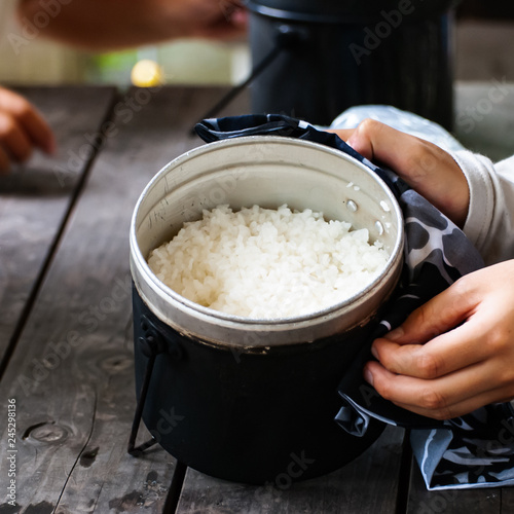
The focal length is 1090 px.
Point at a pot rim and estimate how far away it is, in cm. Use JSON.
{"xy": [241, 321], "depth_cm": 56.7}
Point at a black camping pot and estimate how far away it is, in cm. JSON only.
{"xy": [241, 358], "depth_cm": 58.2}
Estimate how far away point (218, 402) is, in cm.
60.3
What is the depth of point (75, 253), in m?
0.832
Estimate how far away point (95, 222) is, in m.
0.864
